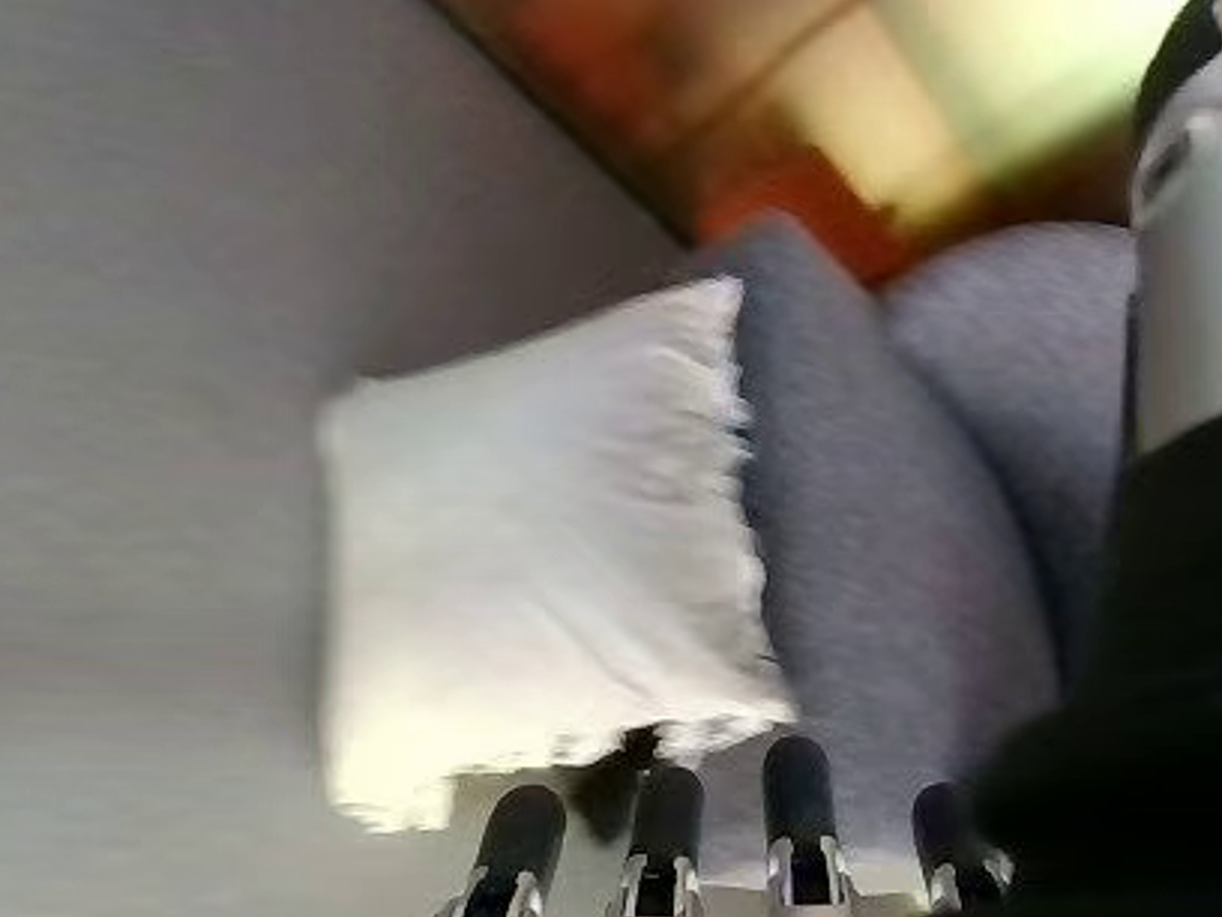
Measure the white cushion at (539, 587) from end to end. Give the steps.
Physical size ≈ 36.4 cm
Edges: (511, 349), (561, 763)
Apparent size = √((561 − 511)² + (763 − 349)²) = 417 px
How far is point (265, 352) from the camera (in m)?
0.905
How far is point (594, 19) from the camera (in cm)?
128.4
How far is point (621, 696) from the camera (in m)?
0.695
